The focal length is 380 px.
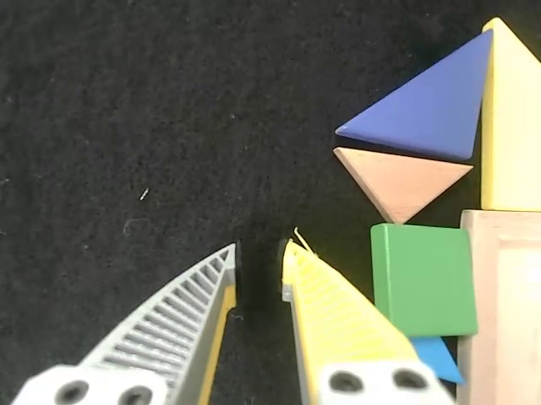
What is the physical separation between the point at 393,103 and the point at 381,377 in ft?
0.317

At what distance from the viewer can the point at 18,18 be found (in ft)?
0.445

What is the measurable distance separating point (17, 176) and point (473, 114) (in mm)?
163

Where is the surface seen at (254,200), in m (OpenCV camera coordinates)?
(-0.003, 0.001, 0.137)

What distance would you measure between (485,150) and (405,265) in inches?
2.14

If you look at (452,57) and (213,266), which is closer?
(213,266)

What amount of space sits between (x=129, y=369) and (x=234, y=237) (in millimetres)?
63

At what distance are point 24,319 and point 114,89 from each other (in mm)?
85

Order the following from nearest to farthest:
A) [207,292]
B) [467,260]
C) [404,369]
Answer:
[404,369], [207,292], [467,260]

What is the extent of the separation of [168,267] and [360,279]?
0.224 ft

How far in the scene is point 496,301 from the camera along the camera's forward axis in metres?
0.133

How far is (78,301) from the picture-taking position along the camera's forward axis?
0.133m

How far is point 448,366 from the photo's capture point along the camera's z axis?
0.424 ft

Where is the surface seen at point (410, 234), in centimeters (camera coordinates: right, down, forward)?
(5.0, 1.2, 12.8)

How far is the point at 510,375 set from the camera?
13.3cm

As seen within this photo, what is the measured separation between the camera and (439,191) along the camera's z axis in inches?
5.30

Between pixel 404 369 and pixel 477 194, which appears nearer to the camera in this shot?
pixel 404 369

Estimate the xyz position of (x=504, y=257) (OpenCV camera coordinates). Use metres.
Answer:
(0.084, 0.021, 0.134)

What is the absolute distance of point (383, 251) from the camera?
0.128 meters

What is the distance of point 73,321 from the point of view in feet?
0.437

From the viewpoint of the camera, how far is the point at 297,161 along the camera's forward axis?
5.42 inches

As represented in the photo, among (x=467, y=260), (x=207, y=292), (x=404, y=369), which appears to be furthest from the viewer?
(x=467, y=260)

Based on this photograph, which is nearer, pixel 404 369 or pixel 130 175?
pixel 404 369
